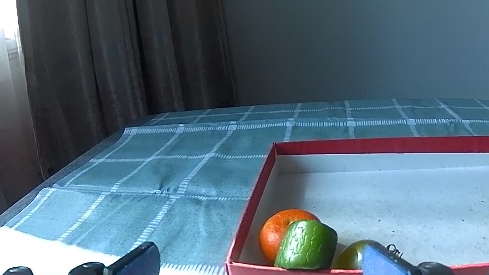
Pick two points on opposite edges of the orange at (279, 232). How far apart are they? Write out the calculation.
Actual size ≈ 3.9 cm
Endpoints: (261, 249), (304, 210)
Apparent size = √((304 - 261)² + (249 - 210)²) = 58 px
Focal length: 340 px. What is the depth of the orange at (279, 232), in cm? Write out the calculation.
Distance from the camera = focal length × actual size / apparent size = 340 × 3.9 / 58 = 22.9 cm
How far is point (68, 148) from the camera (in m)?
0.797
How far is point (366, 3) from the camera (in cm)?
103.9
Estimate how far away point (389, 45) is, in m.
1.065
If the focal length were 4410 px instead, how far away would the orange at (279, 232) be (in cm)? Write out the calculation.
Distance from the camera = focal length × actual size / apparent size = 4410 × 3.9 / 58 = 296.5 cm
